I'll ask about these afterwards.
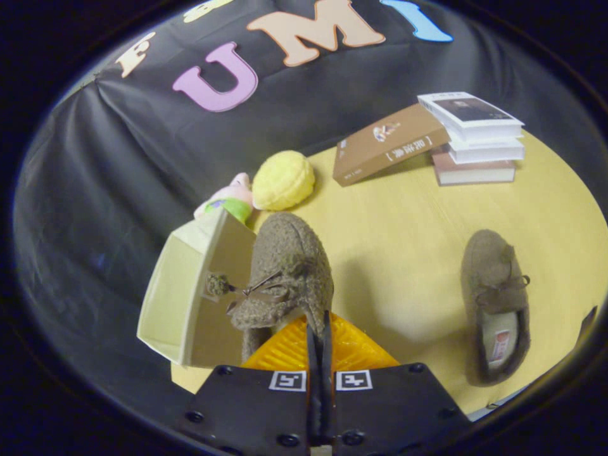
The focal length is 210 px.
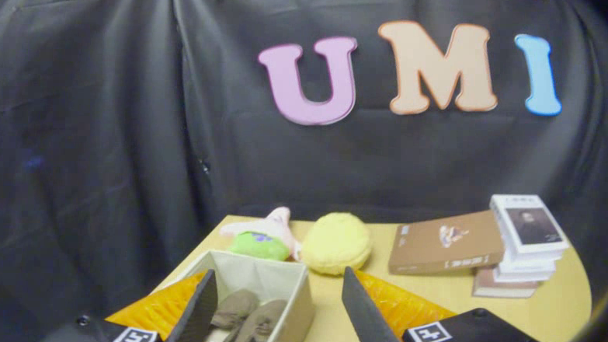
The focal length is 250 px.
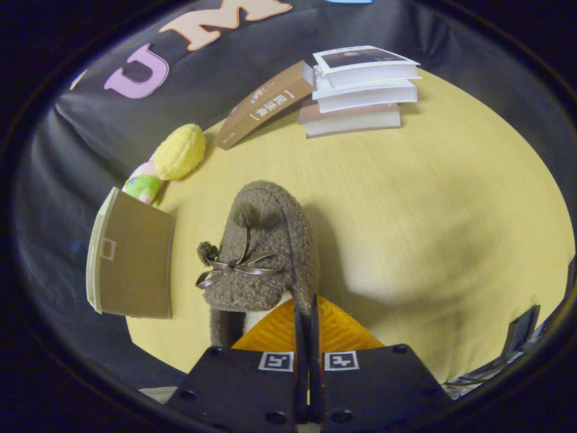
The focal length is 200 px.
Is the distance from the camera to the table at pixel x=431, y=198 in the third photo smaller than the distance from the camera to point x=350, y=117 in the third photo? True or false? True.
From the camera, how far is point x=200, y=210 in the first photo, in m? 0.578
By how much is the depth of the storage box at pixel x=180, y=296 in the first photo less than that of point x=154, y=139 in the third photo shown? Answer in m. 0.308
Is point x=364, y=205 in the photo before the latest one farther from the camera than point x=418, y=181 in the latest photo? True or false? True.
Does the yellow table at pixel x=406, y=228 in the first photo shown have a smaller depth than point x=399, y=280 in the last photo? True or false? False.
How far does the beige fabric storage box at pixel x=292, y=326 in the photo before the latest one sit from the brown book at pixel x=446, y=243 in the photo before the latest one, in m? 0.398
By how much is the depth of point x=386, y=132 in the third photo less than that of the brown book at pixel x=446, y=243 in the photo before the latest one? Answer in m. 0.243
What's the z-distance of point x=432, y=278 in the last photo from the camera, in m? 0.160
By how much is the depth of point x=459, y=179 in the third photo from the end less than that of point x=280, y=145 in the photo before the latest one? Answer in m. 0.579
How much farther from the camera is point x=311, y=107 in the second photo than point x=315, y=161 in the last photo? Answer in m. 0.494
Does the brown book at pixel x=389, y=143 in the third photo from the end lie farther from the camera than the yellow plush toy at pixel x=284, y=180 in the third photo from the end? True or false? False.
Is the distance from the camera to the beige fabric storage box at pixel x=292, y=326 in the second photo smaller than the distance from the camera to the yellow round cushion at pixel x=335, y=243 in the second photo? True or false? True.
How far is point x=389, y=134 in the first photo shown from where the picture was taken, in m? 0.379
